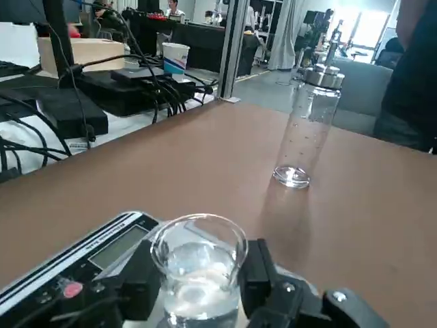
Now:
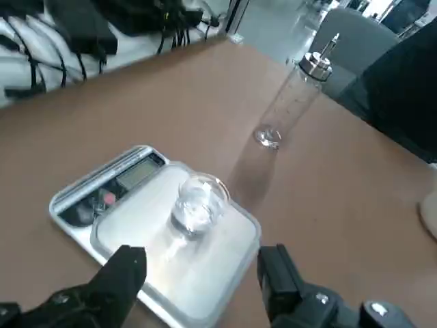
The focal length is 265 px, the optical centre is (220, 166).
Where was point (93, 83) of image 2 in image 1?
[77, 158]
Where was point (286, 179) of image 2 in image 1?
[331, 222]
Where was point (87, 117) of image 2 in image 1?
[64, 193]
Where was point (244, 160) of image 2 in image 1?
[268, 208]
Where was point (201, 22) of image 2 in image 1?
[195, 92]
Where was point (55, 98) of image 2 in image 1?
[28, 180]
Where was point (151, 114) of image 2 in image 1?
[145, 178]
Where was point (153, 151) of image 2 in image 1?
[144, 216]
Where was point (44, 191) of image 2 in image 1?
out of view
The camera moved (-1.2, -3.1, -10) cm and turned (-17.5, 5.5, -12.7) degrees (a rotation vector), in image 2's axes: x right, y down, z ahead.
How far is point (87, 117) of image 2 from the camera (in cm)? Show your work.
In image 1: (64, 193)
Lens distortion: small
Corrected for the turn = (64, 193) rotated by (17.5, -5.5, 12.7) degrees = (28, 69)
Shift in x = 28 - 87 = -59 px
Pixels from centre = 28 - 220 = -192 px
Depth = (focal length × move right - pixels from centre × move ahead) / shift = (265 × (-1.2) - (-192) × (-10)) / (-59) = (-318 - 1920) / (-59) = -2238 / (-59) = 37.9 cm
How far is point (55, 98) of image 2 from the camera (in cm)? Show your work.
In image 1: (28, 180)
Lens distortion: small
Corrected for the turn = (28, 180) rotated by (17.5, -5.5, 12.7) degrees = (-16, 43)
Shift in x = -16 - 55 = -71 px
Pixels from centre = -16 - 220 = -236 px
Depth = (focal length × move right - pixels from centre × move ahead) / shift = (265 × (-1.2) - (-236) × (-10)) / (-71) = (-318 - 2360) / (-71) = -2678 / (-71) = 37.7 cm
